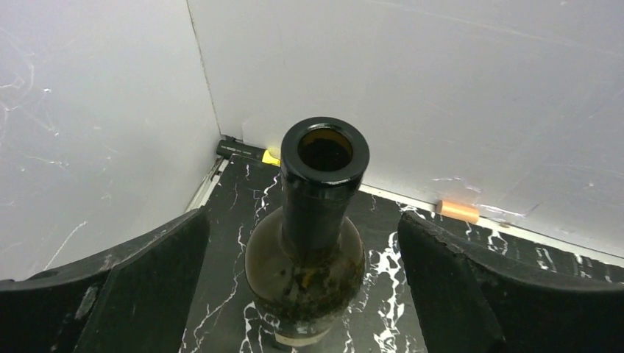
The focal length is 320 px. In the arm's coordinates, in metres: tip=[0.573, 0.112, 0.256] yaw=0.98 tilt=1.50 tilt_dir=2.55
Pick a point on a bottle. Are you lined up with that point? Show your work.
Bottle: at (304, 251)
Spot straight below the gripper: (301, 217)
Error right in the picture ≈ 0.003 m
Error up in the picture ≈ -0.015 m
Picture right, in the arm's axes = (cos(yaw), sin(yaw)) = (cos(0.98), sin(0.98)) = (0.557, 0.830)
Picture up, in the arm's axes = (-sin(yaw), cos(yaw)) = (-0.830, 0.557)
Move = error right * picture right + error up * picture up = 0.003 * (0.557, 0.830) + (-0.015) * (-0.830, 0.557) = (0.014, -0.006) m
New position = tip + move = (0.573, 0.112) + (0.014, -0.006) = (0.587, 0.106) m
Distance to move = sqrt(0.014^2 + (-0.006)^2) = 0.015 m
Lined up (within 0.02 m)? 0.015 < 0.02, so yes
